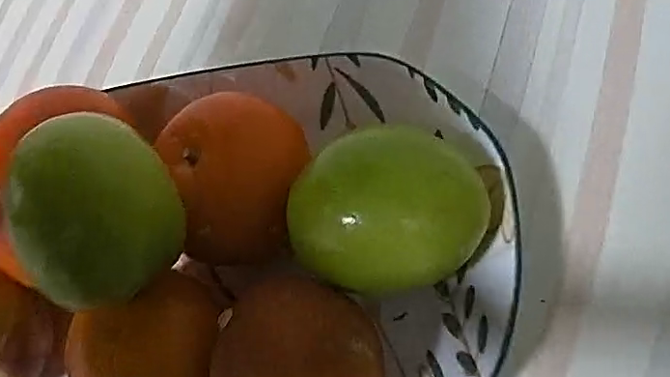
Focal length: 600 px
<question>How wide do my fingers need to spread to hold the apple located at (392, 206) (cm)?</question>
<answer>6.0 cm</answer>
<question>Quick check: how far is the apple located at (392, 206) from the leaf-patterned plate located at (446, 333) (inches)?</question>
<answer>2.0 in</answer>
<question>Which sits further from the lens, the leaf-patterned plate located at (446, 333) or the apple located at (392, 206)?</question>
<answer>the leaf-patterned plate</answer>
